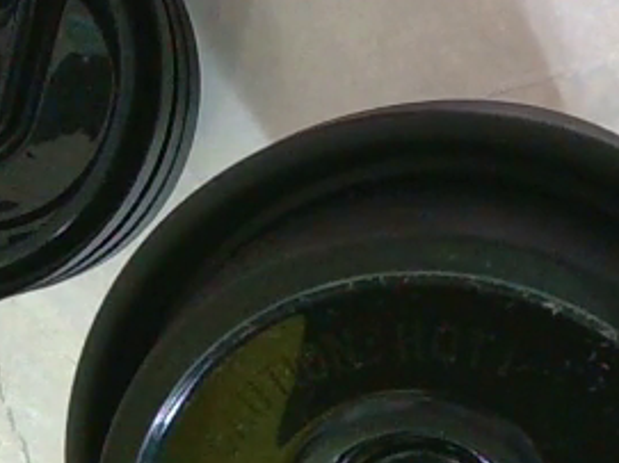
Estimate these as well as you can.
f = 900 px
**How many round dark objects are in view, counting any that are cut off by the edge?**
There are two round dark objects in view.

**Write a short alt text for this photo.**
Close-up of black lids on a pale surface

**Give me the range from the camera to the black lid at (441, 455). In millimetres, please.**
87

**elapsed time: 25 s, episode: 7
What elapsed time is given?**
25 s

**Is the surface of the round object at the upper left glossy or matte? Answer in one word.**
Glossy

**How far from the camera would you say point (480, 439) is (millimetres)?**
84

